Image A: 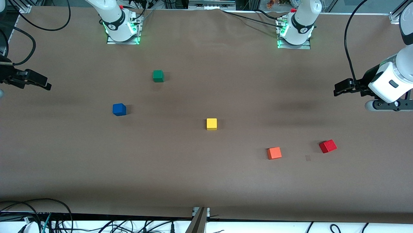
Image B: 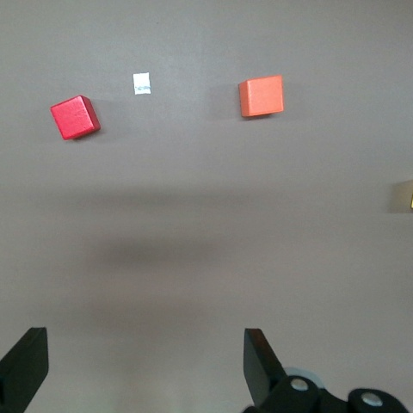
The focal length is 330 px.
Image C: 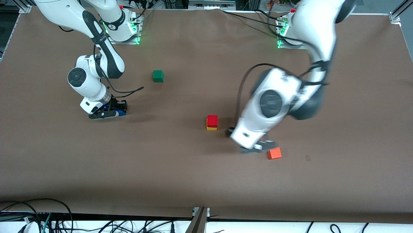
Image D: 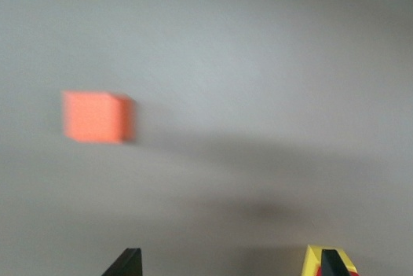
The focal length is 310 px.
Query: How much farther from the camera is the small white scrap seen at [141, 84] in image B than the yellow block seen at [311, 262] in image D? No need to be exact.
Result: 12 centimetres.
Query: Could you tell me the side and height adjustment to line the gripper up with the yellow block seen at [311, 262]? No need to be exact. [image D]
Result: 9 centimetres right; 11 centimetres down.
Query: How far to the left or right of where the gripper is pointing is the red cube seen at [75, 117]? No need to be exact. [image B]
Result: 12 centimetres left.
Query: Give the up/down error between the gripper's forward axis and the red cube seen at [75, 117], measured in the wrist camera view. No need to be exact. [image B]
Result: 17 centimetres up.
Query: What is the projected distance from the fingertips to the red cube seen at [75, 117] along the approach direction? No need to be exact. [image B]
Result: About 32 centimetres.
